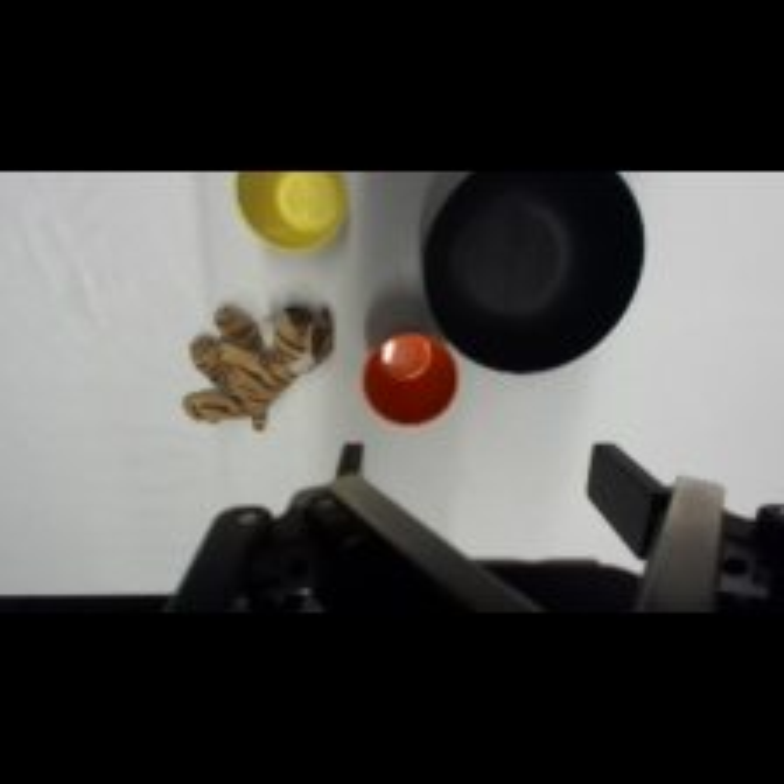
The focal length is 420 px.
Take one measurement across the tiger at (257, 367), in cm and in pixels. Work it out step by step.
Physical span ~ 10.4 cm
Edges: (257, 323), (257, 428)
Span in pixels = 428 - 323 = 105 px
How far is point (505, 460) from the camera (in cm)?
46.7
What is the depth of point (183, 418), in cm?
43.8
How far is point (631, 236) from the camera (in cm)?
33.7
